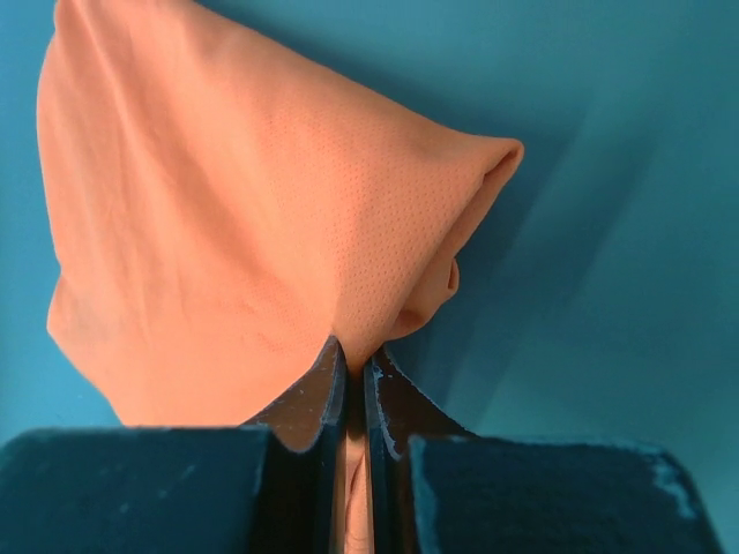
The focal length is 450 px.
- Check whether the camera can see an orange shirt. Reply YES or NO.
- YES
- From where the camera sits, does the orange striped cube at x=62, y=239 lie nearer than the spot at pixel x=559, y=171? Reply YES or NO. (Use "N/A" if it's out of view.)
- N/A
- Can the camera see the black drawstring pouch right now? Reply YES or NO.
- NO
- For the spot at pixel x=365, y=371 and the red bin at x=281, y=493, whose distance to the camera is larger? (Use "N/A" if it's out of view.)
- N/A
